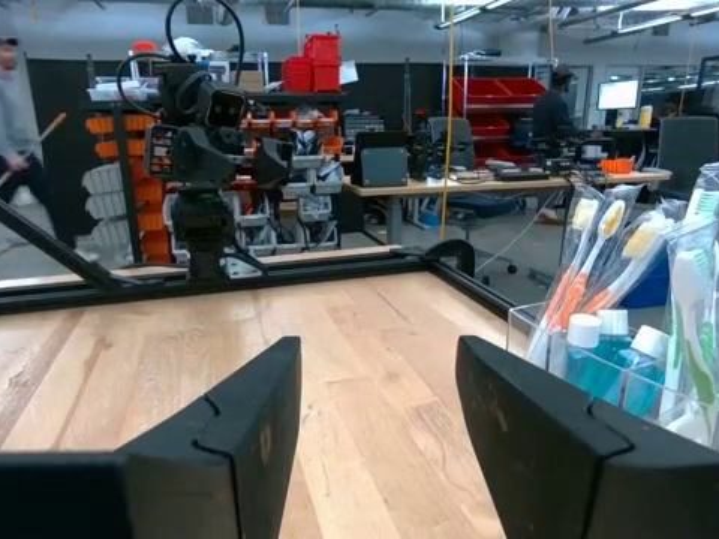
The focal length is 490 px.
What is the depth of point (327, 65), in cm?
225.9
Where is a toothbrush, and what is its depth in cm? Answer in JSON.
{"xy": [644, 246], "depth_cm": 35.8}
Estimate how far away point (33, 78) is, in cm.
397.7
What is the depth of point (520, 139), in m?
4.901
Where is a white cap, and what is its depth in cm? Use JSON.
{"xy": [584, 322], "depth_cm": 36.9}
